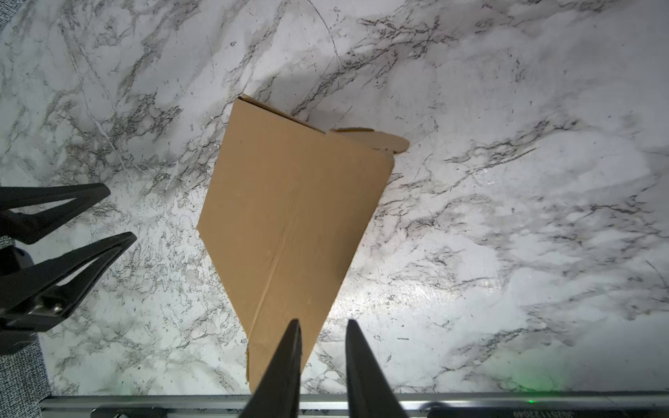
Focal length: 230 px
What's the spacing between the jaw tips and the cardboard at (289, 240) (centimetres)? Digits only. 7.5
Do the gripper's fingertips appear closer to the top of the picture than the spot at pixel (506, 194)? no
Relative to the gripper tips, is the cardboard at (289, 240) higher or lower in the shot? higher
